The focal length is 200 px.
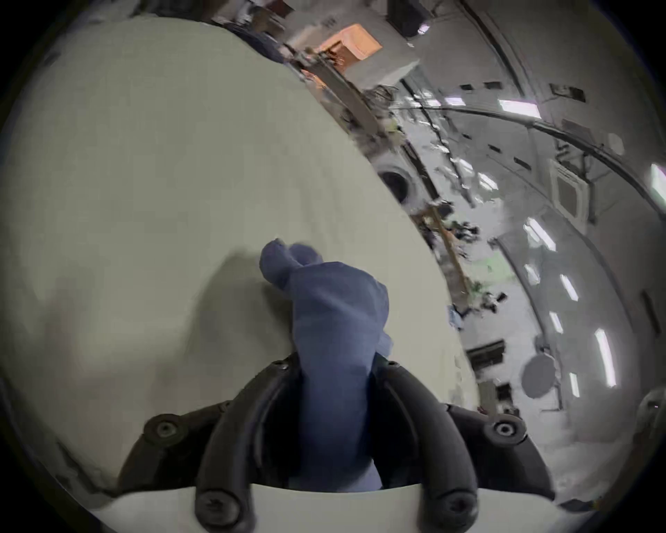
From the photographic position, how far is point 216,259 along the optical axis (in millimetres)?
155

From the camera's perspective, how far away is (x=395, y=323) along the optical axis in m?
0.400

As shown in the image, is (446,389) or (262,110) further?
(446,389)

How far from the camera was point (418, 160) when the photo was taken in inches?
51.17

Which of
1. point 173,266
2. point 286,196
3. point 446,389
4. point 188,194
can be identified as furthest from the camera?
point 446,389

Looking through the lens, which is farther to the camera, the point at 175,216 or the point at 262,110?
the point at 262,110

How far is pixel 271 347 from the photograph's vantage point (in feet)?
0.553

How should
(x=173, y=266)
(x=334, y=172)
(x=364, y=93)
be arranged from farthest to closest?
(x=364, y=93)
(x=334, y=172)
(x=173, y=266)

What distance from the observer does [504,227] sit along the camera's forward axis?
17.322 feet

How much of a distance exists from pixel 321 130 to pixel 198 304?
619mm

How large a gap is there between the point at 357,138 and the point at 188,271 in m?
1.944

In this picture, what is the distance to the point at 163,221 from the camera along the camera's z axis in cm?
12.1

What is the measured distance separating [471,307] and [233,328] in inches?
189.52

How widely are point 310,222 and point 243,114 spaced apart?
226 millimetres

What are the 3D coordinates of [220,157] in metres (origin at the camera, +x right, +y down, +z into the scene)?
(-0.135, -0.132, 0.188)

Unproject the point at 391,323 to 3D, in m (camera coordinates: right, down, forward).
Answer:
(0.120, 0.116, 0.385)

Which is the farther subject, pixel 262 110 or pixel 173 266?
pixel 262 110

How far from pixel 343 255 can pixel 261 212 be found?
0.159 metres

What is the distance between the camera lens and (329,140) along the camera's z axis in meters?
0.549

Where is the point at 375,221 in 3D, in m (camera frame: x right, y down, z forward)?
(0.119, -0.129, 0.545)

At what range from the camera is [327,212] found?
0.339 meters

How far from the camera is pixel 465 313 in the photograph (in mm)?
3806

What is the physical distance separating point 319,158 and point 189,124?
0.302 metres
